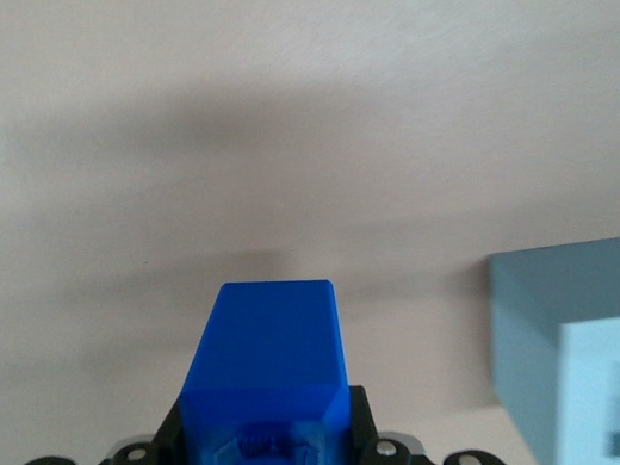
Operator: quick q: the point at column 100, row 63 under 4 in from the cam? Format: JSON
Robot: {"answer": false}
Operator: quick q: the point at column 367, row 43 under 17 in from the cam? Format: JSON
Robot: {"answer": true}
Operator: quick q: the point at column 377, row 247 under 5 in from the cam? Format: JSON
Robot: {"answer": false}
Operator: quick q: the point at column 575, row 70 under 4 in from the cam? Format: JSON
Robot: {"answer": false}
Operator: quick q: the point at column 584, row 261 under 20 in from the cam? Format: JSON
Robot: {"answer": true}
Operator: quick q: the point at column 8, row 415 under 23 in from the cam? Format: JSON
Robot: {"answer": true}
